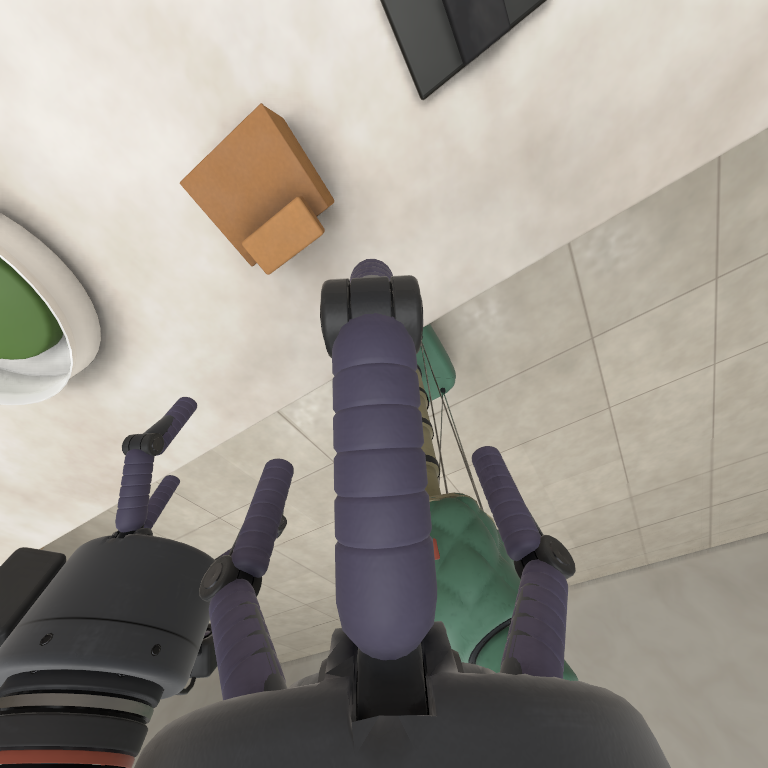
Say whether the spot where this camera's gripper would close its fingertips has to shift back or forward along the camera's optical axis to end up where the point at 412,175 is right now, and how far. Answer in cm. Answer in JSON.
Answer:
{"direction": "forward", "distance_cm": 33.1}

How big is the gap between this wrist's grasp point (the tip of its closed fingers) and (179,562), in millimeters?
142

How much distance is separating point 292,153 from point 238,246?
138mm

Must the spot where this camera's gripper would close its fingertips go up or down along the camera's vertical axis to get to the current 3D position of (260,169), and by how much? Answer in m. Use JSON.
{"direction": "up", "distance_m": 0.276}

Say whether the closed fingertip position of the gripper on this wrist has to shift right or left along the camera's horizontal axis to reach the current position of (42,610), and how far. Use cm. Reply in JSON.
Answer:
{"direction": "left", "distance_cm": 15.3}

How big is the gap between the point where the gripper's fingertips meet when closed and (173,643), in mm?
152

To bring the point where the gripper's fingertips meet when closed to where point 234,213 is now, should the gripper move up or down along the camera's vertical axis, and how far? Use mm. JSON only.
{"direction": "up", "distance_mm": 236}

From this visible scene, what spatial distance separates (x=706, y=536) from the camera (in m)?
3.032

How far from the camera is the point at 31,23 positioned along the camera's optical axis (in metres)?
0.362

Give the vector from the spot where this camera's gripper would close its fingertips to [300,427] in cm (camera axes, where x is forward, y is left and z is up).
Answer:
(184.4, 54.5, -27.2)

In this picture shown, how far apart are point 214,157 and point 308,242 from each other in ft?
0.454

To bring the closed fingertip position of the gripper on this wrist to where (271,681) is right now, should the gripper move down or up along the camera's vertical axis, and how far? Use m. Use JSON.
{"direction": "down", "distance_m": 0.059}

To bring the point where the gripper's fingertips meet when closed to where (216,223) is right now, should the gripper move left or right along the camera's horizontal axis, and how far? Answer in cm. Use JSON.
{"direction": "left", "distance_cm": 22.0}

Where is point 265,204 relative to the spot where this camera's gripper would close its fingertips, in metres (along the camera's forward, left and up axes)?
(0.258, 0.152, 0.245)

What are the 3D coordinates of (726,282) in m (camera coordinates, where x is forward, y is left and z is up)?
(1.533, -1.739, 0.515)

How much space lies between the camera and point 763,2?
376 mm

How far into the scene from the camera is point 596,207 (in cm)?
49.8

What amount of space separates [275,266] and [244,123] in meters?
0.153

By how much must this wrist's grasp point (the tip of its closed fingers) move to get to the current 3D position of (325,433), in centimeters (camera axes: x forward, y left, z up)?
(188.4, 38.9, -31.7)

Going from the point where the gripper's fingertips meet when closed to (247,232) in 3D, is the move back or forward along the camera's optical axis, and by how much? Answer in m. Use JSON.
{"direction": "forward", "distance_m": 0.276}
